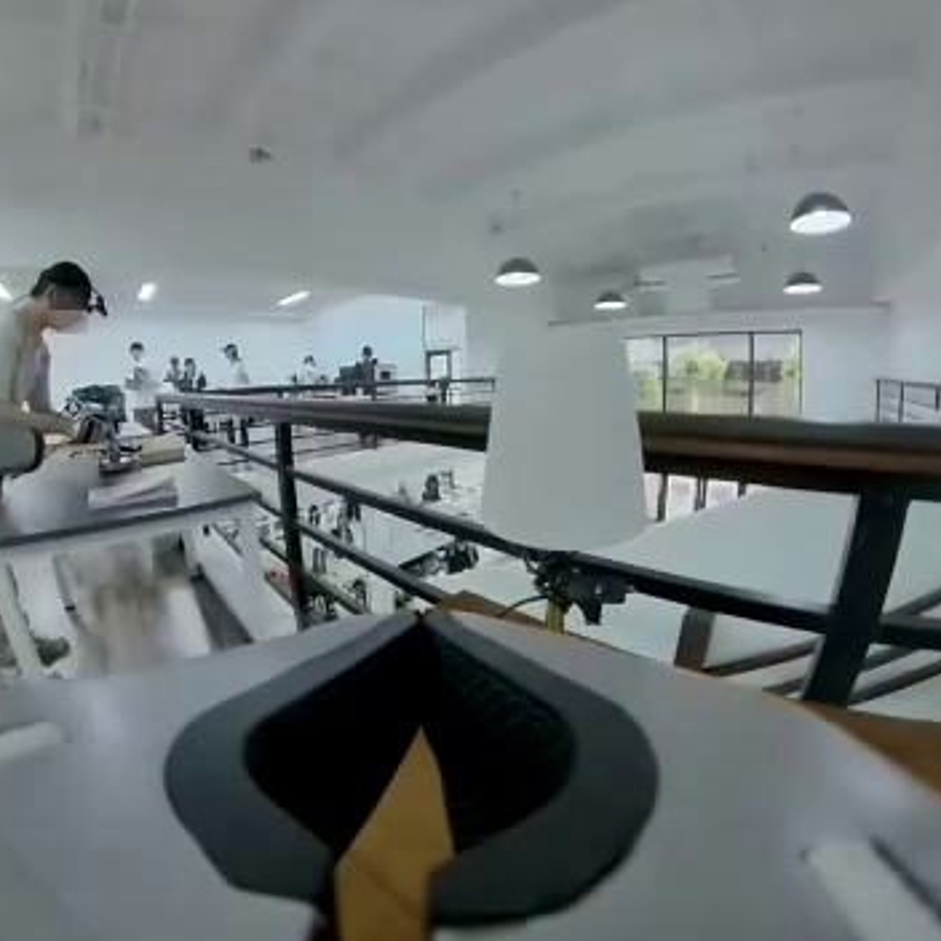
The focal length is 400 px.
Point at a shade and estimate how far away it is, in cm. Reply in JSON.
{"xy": [576, 453], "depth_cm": 33.5}
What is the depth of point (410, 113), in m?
3.222
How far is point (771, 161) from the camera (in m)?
3.112
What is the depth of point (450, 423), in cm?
69.1
